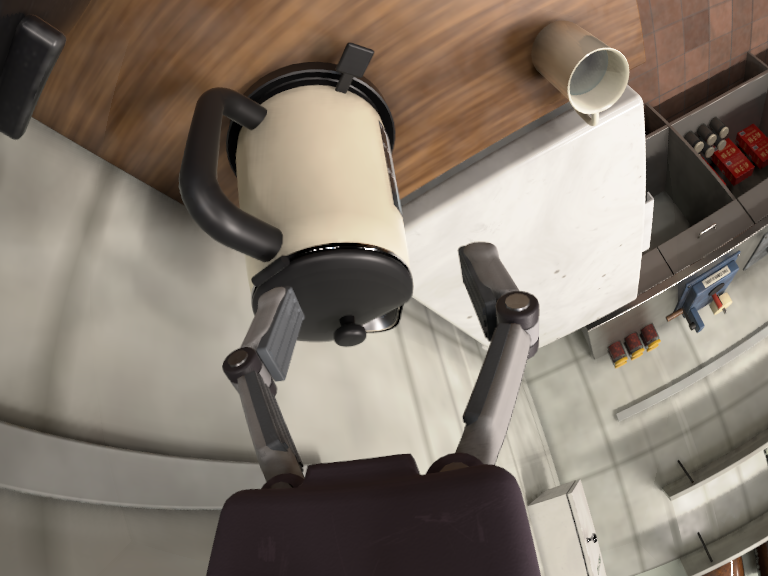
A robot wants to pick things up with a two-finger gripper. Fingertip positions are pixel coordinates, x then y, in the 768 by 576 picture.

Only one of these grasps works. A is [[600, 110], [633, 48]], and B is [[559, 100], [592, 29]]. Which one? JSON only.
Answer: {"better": "B", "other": "slips"}

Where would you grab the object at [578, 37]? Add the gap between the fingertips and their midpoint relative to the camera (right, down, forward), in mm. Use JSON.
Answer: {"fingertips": [[543, 84], [589, 25]], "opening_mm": 90, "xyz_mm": [199, -254, 320]}

